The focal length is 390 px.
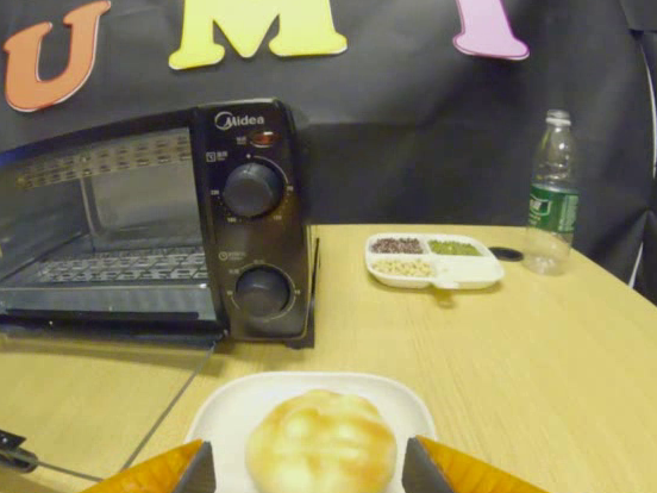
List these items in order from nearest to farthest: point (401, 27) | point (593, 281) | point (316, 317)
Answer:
point (316, 317)
point (593, 281)
point (401, 27)

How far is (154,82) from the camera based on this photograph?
0.641 metres

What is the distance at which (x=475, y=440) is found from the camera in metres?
0.180

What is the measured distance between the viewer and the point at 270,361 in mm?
265

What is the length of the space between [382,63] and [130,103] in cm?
49.9

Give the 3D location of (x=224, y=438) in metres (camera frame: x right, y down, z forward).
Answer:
(-0.058, 0.122, 0.184)

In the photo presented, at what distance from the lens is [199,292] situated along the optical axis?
0.268m

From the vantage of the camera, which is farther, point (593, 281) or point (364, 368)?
point (593, 281)

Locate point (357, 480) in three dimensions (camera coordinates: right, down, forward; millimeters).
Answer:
(13, 103, 123)

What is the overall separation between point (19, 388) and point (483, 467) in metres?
0.328

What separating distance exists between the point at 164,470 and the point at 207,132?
20.3 cm

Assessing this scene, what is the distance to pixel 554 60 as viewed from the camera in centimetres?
61.5

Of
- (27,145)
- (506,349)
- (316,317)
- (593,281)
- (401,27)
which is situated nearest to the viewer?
(27,145)

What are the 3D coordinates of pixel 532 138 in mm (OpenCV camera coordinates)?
(416, -265, 670)

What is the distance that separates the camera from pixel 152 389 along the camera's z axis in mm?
228

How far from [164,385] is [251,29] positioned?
0.721 meters

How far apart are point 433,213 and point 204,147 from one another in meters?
0.576

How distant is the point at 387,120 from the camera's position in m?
0.671

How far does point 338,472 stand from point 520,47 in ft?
2.795

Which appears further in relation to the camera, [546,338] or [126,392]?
[546,338]

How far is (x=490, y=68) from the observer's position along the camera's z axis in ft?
2.069

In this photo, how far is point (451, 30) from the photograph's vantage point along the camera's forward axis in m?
0.609

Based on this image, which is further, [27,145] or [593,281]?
[593,281]
